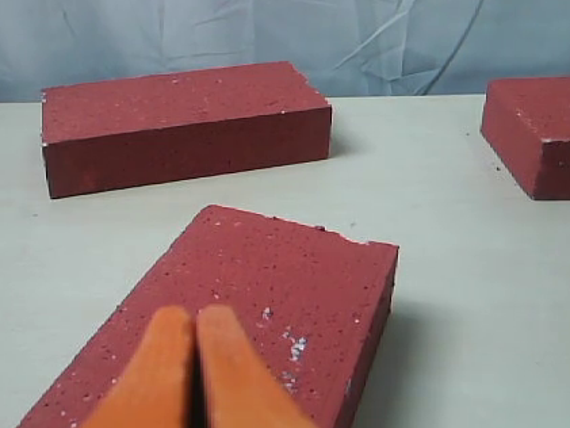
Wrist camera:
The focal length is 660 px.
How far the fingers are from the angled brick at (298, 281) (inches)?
9.6 inches

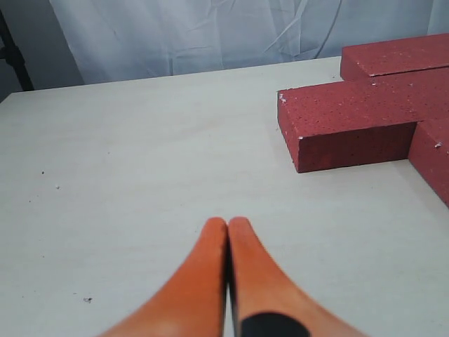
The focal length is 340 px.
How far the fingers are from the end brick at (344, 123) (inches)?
12.2 inches

